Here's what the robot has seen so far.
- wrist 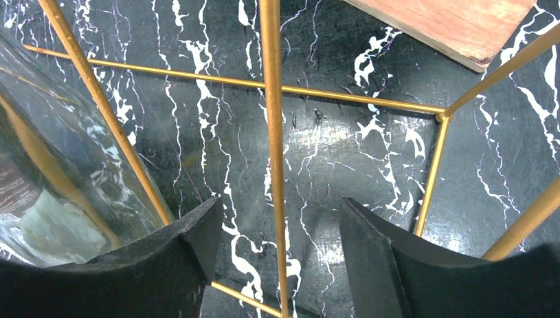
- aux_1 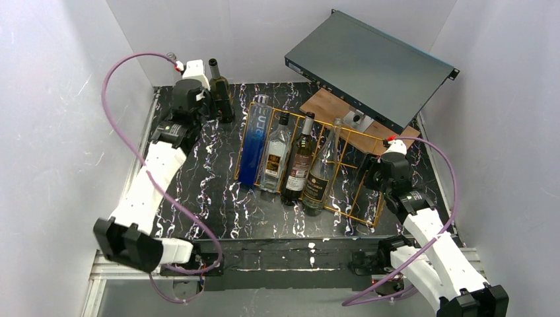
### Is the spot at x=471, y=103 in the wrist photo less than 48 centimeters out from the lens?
yes

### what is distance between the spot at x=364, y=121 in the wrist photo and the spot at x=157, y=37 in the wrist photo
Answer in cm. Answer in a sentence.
The segment joining the spot at x=364, y=121 in the wrist photo and the spot at x=157, y=37 in the wrist photo has a length of 23 centimeters.

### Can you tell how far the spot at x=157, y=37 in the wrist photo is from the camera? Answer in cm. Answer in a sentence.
Looking through the camera, the spot at x=157, y=37 in the wrist photo is about 31 centimeters away.

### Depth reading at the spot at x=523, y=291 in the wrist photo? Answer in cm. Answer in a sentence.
The spot at x=523, y=291 in the wrist photo sits 4 centimeters from the camera.

